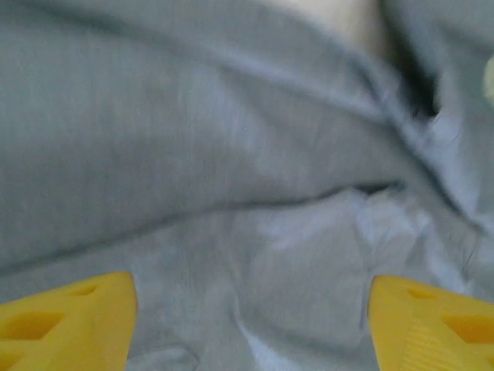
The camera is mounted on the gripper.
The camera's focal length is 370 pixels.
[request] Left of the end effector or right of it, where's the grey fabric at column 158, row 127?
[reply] left
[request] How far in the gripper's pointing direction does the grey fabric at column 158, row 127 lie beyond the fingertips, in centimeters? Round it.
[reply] around 11 centimeters
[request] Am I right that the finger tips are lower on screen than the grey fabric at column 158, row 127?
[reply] yes
